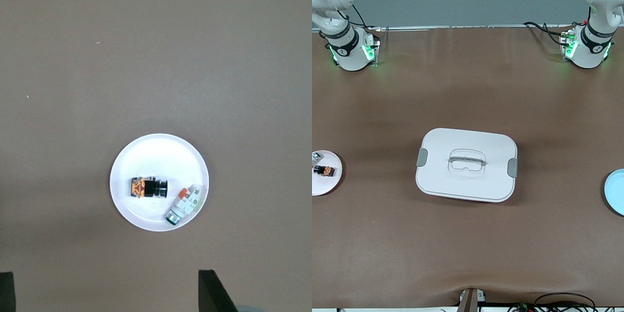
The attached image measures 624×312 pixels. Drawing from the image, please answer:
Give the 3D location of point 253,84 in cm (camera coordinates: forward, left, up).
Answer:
(60.0, -18.0, 13.3)

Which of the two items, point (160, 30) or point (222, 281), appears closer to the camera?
point (160, 30)

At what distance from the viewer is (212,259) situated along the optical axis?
61.8 cm

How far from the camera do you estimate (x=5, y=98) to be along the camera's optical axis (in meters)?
0.573

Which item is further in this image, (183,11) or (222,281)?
(222,281)

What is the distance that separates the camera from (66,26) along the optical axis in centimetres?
57.1

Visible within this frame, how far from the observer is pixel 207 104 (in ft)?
1.960

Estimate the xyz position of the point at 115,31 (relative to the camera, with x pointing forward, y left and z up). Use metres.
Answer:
(0.578, 0.075, 0.230)

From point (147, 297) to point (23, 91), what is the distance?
0.470m

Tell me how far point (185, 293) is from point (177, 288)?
0.058 ft

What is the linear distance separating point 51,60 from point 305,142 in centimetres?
50.2

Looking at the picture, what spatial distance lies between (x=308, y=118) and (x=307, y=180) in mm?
119

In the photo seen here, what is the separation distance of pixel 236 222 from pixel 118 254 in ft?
0.784

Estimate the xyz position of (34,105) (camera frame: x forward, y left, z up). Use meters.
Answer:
(0.577, 0.232, 0.095)

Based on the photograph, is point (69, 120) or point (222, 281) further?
point (222, 281)

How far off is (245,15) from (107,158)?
365 millimetres

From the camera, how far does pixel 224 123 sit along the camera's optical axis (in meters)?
0.602

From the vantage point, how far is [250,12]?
591 mm

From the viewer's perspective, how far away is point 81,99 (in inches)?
22.93

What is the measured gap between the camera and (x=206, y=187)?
1.953ft

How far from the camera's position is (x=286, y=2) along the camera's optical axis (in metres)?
0.594
